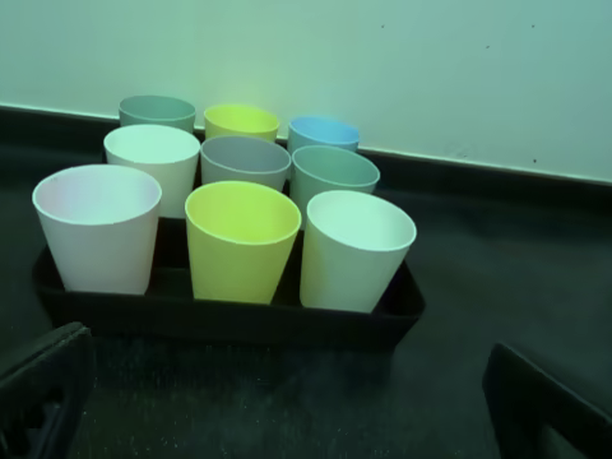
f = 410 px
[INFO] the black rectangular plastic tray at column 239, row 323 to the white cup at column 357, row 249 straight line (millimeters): 90
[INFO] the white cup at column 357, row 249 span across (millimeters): 65
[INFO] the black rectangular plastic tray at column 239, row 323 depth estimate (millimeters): 270
